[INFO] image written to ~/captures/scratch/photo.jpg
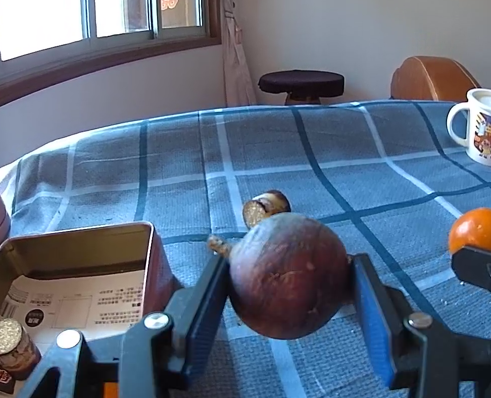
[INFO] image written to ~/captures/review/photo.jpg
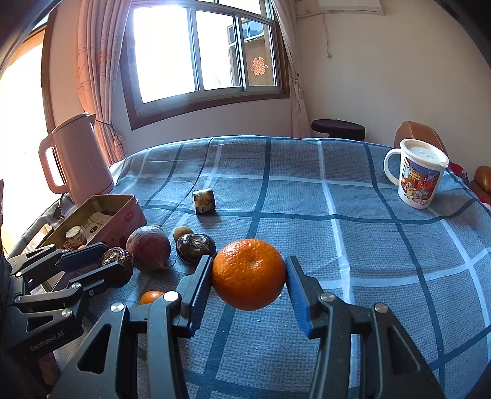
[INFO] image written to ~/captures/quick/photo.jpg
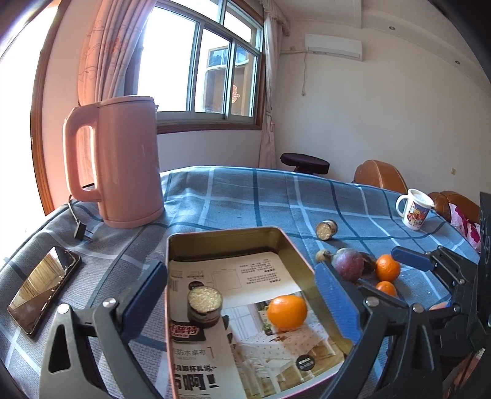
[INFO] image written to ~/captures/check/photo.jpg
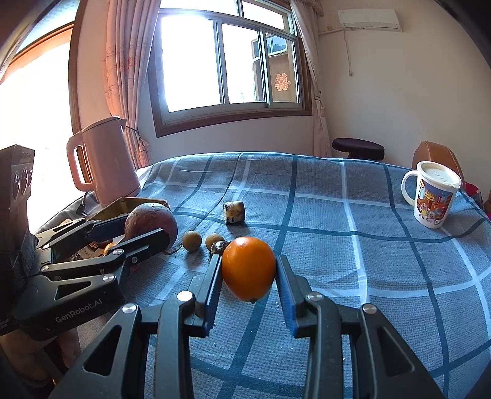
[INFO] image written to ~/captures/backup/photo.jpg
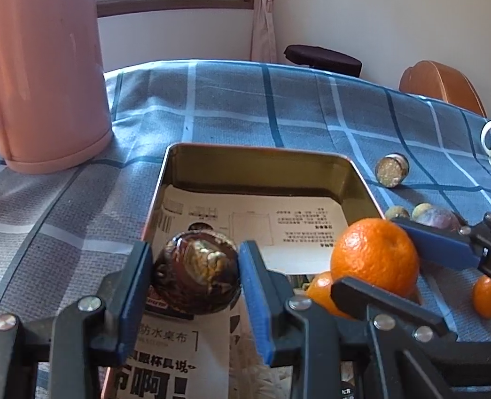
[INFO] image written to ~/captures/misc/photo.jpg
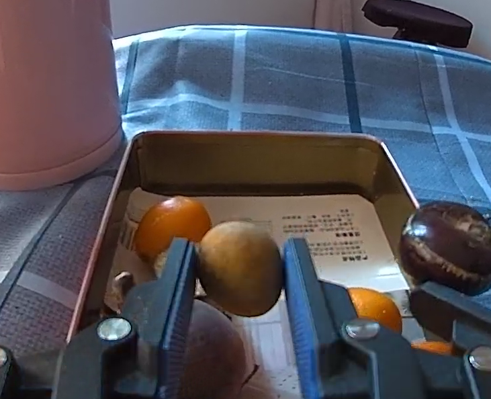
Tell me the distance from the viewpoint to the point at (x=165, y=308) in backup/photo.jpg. Close to 15.1cm.
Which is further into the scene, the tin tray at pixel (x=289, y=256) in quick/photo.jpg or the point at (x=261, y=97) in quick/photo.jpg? It's the point at (x=261, y=97) in quick/photo.jpg.
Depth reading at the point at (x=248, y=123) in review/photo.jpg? Maybe 166.0cm.
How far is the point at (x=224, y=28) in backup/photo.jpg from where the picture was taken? Roughly 173.6cm.
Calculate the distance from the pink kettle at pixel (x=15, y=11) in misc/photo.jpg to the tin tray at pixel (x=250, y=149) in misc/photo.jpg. roughly 16.7cm
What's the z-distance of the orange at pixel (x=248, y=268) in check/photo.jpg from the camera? Estimated at 10.2cm.
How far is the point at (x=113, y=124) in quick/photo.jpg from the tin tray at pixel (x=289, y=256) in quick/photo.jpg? Best guess: 32.4cm.
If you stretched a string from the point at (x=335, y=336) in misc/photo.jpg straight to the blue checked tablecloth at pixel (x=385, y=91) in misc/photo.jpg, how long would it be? About 32.5cm.
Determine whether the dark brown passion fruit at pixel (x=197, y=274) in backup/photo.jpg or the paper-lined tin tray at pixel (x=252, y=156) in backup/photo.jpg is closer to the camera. The dark brown passion fruit is the nearer one.
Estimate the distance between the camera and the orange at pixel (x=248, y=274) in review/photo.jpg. Maybe 9.8cm.
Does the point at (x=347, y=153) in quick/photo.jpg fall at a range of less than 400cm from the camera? yep
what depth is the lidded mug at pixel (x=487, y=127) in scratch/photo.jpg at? Roughly 32.0cm.
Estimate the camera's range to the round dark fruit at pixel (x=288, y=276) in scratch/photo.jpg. Roughly 9.9cm from the viewpoint.
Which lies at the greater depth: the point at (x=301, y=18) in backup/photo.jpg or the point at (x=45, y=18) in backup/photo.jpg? I think the point at (x=301, y=18) in backup/photo.jpg.
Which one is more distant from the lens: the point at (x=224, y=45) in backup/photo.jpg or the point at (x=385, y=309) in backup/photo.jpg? The point at (x=224, y=45) in backup/photo.jpg is farther.
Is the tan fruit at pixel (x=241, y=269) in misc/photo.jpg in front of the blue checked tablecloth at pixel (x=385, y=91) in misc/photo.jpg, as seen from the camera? yep
